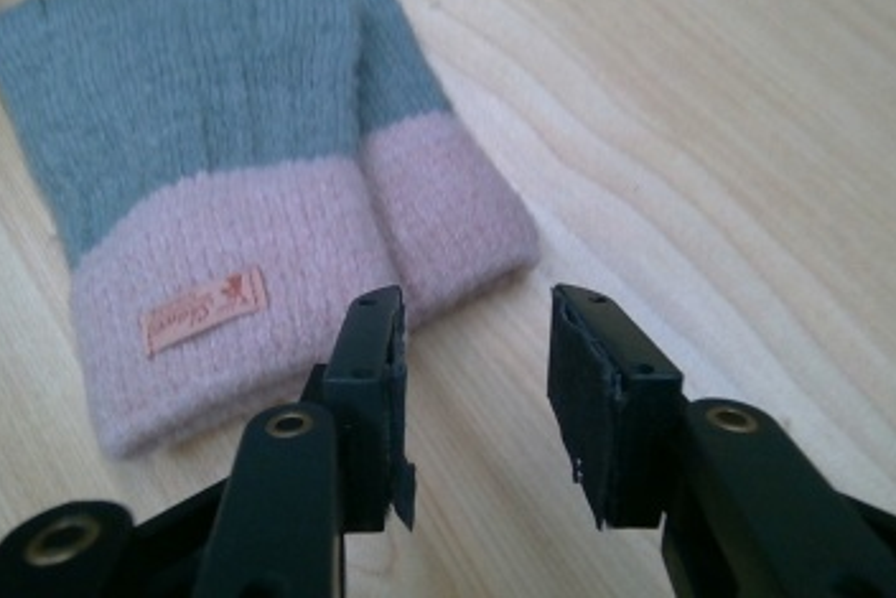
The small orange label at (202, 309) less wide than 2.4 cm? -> Yep
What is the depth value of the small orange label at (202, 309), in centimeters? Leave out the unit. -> 13.2
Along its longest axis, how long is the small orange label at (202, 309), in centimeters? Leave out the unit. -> 3.1
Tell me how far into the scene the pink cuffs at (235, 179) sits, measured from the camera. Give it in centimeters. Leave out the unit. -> 14.4
